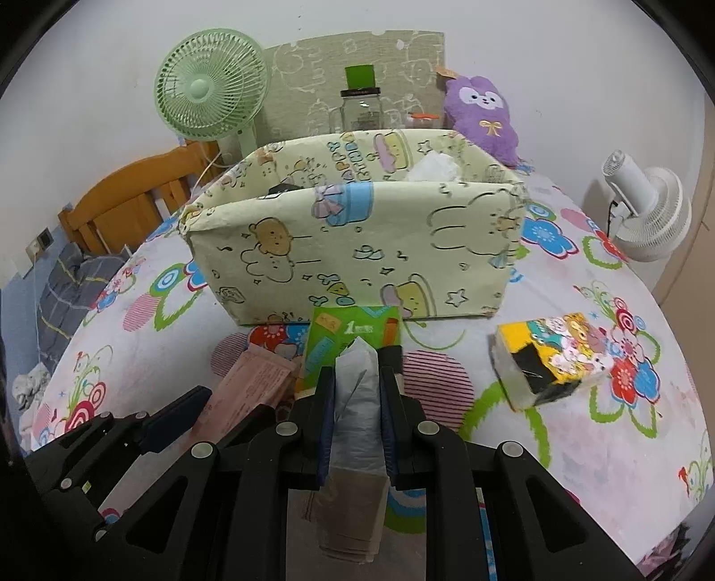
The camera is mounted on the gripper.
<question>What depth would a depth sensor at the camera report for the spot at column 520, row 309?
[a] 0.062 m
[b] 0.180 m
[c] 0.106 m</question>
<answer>[b]</answer>
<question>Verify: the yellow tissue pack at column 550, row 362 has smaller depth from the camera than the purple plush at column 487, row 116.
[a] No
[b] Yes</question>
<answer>[b]</answer>
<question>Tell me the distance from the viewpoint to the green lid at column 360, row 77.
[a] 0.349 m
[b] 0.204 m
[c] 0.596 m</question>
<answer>[a]</answer>
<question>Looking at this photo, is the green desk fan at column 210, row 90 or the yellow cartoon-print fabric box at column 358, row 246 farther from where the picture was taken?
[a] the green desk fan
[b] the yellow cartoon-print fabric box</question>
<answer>[a]</answer>
